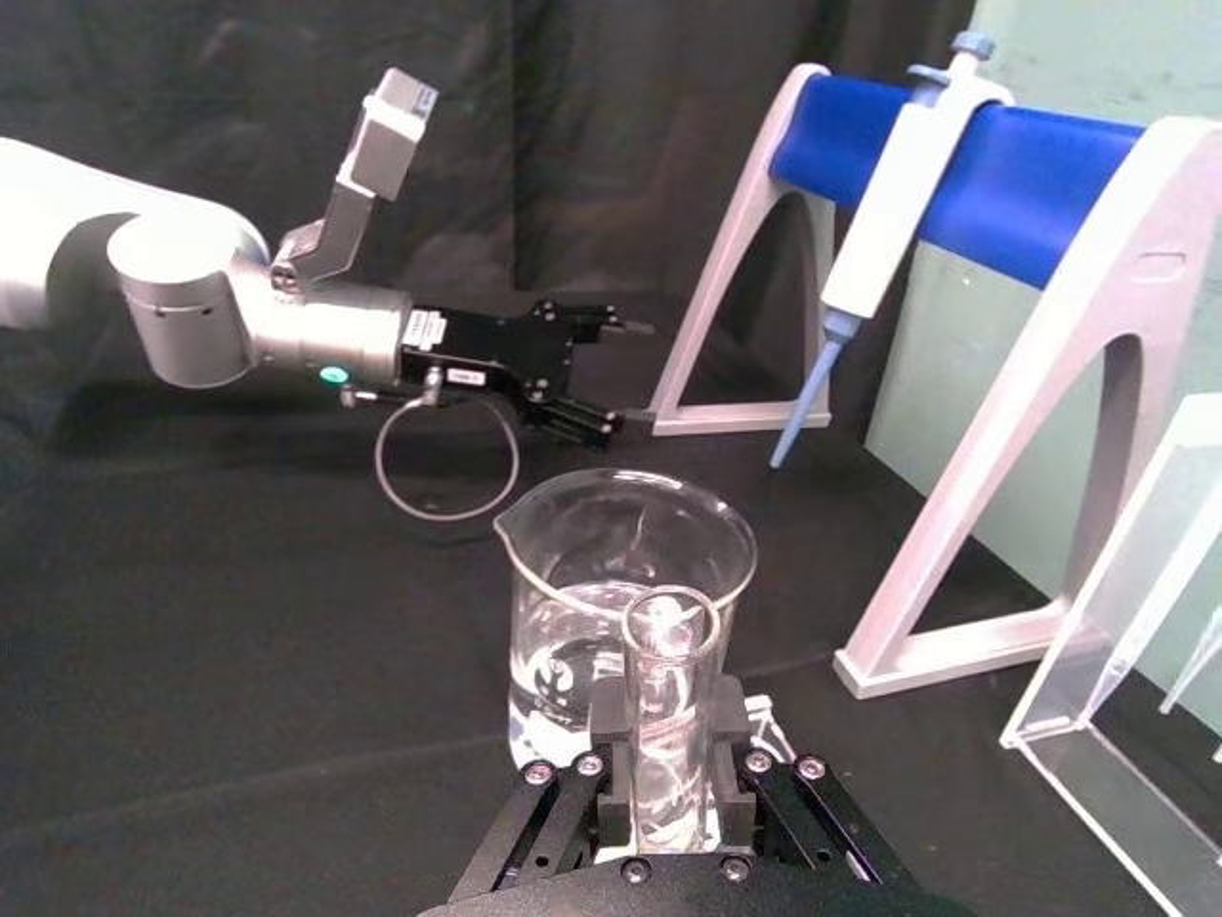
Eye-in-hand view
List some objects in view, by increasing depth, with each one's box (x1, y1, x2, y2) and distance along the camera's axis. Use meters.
1. glass beaker: [495, 468, 758, 766]; 0.323 m
2. white blue pipette: [769, 32, 1014, 468]; 0.355 m

